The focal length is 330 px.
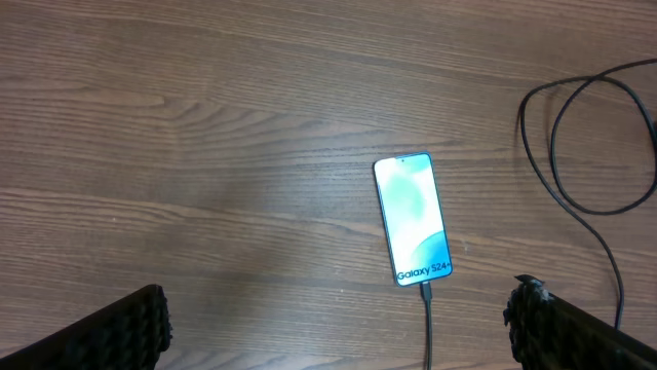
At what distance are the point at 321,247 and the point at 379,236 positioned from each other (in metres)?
0.073

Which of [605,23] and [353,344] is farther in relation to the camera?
[605,23]

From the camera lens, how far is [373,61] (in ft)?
1.398

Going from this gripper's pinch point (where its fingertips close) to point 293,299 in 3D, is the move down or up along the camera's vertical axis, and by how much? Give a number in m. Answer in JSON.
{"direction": "down", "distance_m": 0.101}

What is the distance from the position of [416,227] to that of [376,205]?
0.057 meters

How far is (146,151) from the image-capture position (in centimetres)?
37.9

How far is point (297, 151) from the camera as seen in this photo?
405mm

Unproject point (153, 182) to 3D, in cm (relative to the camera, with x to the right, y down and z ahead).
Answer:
(-20.0, -0.4, 37.8)

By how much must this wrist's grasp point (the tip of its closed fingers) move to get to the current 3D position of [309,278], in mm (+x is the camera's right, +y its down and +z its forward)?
(-23, 77, 304)

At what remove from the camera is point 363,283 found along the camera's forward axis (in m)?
0.409

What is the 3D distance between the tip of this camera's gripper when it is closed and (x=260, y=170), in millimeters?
317

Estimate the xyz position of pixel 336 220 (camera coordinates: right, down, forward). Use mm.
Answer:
(8, 42, 408)

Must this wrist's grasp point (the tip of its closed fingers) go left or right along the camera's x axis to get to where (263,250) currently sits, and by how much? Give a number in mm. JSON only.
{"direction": "left", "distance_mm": 77}

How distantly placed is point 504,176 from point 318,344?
323 millimetres

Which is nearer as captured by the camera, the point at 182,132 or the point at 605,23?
the point at 182,132

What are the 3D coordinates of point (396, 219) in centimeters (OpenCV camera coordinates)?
(8.3, 4.2, 41.2)

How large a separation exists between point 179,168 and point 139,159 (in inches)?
1.76

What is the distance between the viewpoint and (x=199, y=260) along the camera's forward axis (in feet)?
1.252

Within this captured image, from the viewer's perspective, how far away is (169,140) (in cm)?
38.3

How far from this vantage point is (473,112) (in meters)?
0.443

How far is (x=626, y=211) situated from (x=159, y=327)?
1.989 ft

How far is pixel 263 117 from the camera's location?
1.316 ft

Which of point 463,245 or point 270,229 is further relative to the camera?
point 463,245

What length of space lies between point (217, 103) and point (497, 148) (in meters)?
0.365

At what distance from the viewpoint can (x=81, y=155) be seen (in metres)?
0.368
